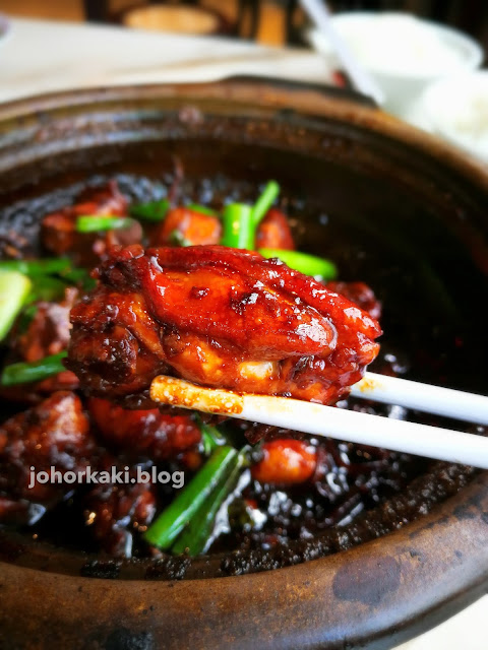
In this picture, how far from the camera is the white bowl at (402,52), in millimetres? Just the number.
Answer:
455
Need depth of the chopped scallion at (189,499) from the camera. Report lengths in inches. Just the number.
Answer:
7.7
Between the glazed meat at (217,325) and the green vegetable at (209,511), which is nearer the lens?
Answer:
glazed meat
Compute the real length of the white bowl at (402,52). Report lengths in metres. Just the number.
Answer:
0.115
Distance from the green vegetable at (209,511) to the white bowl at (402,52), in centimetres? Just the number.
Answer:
37.1
